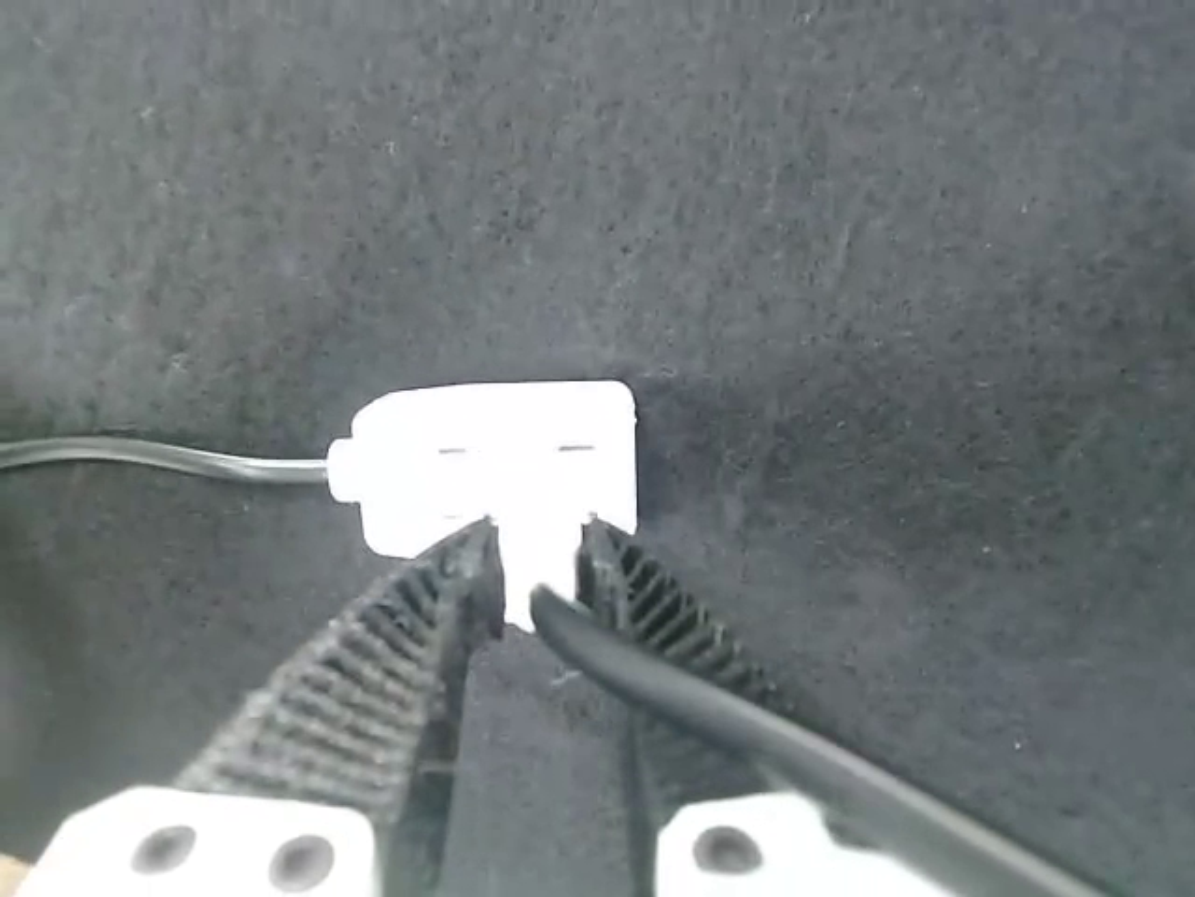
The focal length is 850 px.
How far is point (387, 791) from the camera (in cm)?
8.1
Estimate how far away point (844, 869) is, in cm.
7.3
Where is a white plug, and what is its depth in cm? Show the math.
Pixel: (529, 456)
Endpoints: (362, 510), (636, 504)
Size in pixels = sqrt((636 - 362)**2 + (510 - 504)**2) = 274 px
Actual size ~ 4.5 cm
Depth = focal length * actual size / size in pixels = 850 * 4.5 / 274 = 14.0 cm
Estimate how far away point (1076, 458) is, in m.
0.152
